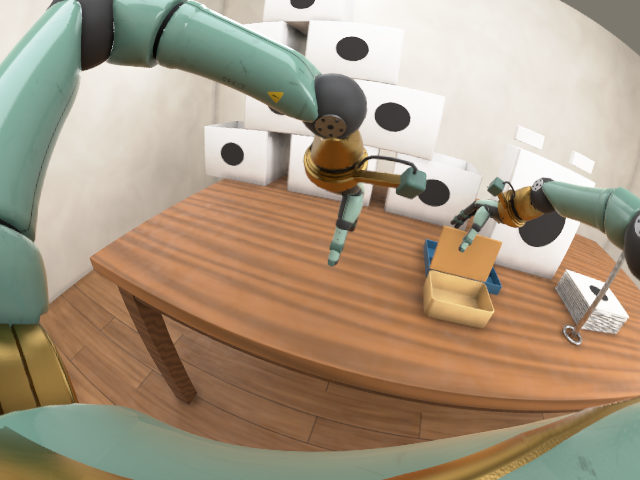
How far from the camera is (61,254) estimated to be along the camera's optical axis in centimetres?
114.4

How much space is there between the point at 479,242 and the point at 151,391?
4.284 ft

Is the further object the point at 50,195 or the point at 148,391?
the point at 50,195

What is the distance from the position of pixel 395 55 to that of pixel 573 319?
2.996 ft

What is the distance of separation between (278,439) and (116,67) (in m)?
2.274

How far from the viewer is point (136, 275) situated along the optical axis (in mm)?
473

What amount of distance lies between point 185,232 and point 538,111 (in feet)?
8.400

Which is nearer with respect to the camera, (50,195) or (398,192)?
(398,192)

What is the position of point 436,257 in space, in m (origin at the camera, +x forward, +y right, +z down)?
(0.522, 0.243, 0.037)

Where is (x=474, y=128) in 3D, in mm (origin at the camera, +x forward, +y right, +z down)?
(1792, 1254, -905)

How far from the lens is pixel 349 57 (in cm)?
68.3

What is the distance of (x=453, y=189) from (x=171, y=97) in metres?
2.166

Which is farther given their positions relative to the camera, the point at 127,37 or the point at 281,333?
the point at 281,333

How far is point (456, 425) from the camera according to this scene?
0.883 meters

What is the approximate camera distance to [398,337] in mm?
430

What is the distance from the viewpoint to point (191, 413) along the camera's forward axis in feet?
2.759

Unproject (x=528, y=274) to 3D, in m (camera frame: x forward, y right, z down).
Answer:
(0.647, 0.644, 0.107)

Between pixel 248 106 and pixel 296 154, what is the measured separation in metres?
0.252

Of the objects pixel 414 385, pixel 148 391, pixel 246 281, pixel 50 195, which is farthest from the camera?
pixel 50 195

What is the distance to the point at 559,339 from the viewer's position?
0.416m

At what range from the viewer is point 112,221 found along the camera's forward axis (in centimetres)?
154.8

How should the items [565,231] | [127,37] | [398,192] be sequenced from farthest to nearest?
[565,231], [398,192], [127,37]

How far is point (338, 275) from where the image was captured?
56.6cm
